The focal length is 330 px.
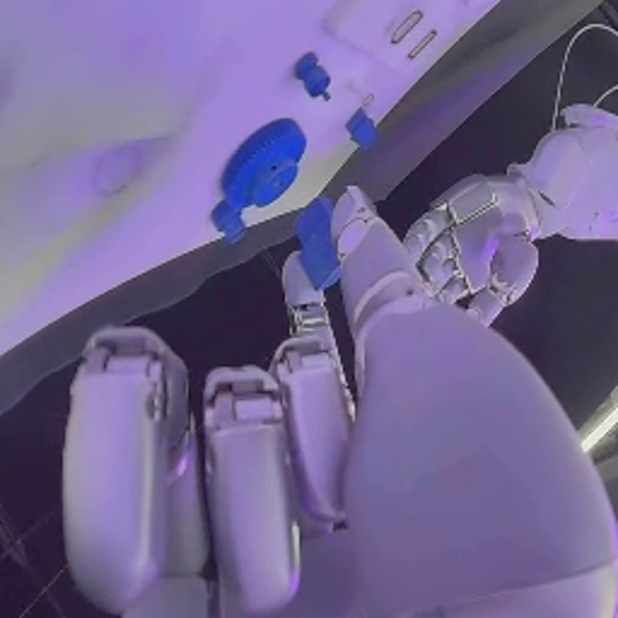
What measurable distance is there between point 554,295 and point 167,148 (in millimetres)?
1240

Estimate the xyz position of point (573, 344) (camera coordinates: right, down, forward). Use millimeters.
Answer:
(998, 98, 961)

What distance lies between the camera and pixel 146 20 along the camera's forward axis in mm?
79

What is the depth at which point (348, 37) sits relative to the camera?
0.150 m

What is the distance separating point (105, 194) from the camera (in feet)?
0.435

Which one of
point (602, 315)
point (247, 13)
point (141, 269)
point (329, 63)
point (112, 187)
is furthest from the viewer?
point (602, 315)

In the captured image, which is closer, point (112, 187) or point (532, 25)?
point (112, 187)

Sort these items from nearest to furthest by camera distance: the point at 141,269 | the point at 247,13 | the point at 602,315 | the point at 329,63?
1. the point at 247,13
2. the point at 329,63
3. the point at 141,269
4. the point at 602,315

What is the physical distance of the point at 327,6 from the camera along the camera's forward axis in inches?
5.12

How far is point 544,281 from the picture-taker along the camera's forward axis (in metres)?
0.943

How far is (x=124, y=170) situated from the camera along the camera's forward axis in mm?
131

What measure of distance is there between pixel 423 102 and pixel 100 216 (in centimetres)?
35.4

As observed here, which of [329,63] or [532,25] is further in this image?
[532,25]

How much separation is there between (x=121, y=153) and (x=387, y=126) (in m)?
0.298

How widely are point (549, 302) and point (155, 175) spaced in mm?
1235

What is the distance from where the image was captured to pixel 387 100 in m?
0.274

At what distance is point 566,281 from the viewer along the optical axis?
930 millimetres

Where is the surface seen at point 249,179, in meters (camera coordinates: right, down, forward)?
(-0.038, -0.064, 0.200)

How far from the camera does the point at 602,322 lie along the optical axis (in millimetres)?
922

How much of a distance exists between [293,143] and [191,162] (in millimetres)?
66

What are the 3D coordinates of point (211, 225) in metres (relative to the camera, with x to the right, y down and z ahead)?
(-0.078, -0.052, 0.253)

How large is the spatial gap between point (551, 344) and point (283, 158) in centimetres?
121.1

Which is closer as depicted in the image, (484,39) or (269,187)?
(269,187)
